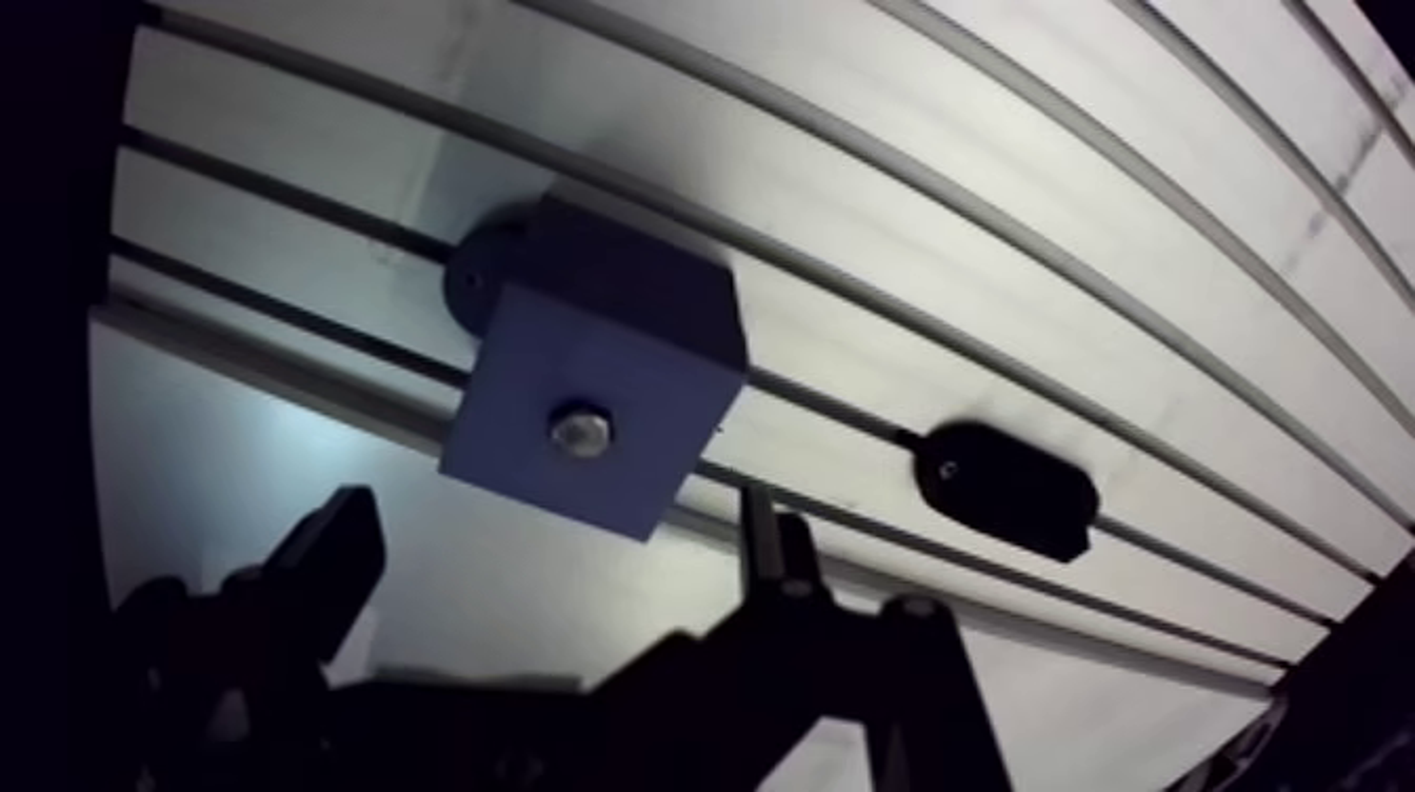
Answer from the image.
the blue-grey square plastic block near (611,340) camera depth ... 22.5 cm
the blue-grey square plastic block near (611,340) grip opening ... 7.3 cm
